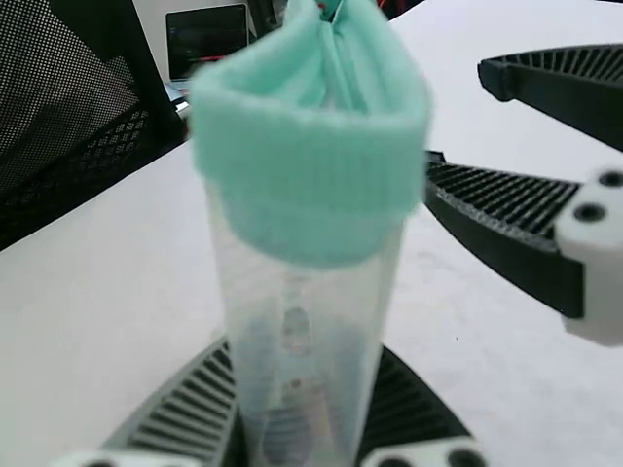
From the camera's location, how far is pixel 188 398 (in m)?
0.091

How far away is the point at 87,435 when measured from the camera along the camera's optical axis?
0.765ft

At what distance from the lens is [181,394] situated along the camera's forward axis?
9.2 cm

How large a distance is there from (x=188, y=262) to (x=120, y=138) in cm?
47.7

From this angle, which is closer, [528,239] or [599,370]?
[528,239]

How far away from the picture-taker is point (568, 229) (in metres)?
0.085

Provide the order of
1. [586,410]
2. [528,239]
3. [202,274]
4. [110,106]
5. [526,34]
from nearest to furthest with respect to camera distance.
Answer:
[528,239] → [586,410] → [202,274] → [526,34] → [110,106]

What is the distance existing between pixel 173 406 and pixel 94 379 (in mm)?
199

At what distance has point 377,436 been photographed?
83 mm

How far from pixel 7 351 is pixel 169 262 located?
112mm

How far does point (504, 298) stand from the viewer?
25.7 centimetres

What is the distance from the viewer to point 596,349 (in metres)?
0.228

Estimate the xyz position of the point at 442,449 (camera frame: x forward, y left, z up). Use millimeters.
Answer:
(77, -23, -38)

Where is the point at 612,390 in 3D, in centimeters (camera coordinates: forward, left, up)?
(21.4, -14.7, -7.7)

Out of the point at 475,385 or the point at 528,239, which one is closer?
the point at 528,239

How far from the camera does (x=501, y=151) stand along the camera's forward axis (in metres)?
0.339

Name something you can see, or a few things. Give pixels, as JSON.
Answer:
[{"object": "pouch", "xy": [307, 196]}]

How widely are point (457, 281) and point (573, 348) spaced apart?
0.069 m
